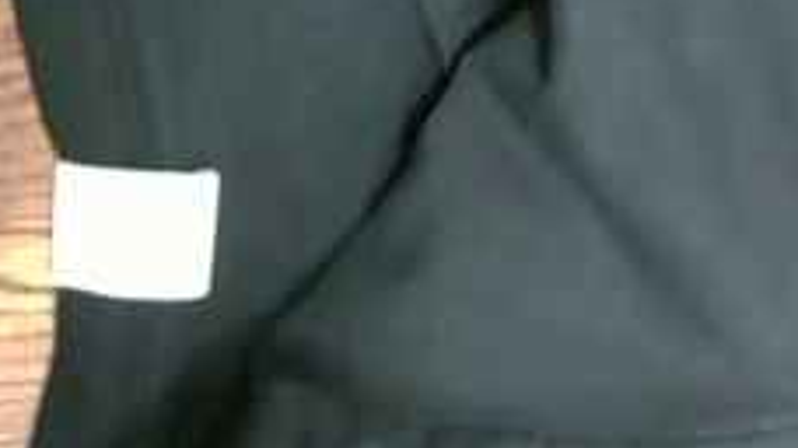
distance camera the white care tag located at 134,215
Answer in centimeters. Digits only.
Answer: 24.3
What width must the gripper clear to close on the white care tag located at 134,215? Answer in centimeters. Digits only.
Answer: 3.3
